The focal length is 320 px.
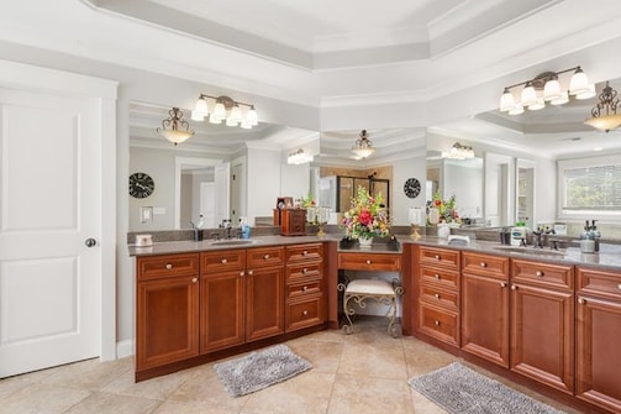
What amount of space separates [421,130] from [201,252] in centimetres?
264

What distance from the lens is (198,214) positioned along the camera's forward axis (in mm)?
3197

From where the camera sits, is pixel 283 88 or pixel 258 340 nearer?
pixel 258 340

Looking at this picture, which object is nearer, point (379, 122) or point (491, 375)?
point (491, 375)

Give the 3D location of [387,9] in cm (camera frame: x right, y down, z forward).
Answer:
(62, -159, 251)

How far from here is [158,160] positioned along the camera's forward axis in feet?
9.87

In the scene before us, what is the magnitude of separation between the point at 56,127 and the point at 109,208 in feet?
2.40

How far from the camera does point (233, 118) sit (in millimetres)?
3249

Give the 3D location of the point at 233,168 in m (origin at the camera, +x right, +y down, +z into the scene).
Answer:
(-0.80, -0.40, 3.39)

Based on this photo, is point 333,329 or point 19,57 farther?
point 333,329

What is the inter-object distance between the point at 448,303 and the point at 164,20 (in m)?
3.22

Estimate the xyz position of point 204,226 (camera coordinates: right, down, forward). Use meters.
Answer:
(-1.05, 0.20, 3.24)

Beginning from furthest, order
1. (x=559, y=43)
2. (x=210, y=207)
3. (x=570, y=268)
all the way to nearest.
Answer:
(x=210, y=207) → (x=559, y=43) → (x=570, y=268)

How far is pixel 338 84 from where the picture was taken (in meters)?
3.41

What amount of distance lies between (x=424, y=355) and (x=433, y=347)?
194 mm

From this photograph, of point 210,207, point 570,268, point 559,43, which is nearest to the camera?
point 570,268

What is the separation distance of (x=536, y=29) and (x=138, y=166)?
3.37m

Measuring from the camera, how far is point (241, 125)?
11.0 feet

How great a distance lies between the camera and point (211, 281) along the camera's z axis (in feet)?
8.77

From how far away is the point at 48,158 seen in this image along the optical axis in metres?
2.61

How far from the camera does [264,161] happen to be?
3594 mm

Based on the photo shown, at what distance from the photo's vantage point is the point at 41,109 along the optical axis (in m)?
2.58

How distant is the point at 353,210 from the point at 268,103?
4.97 feet
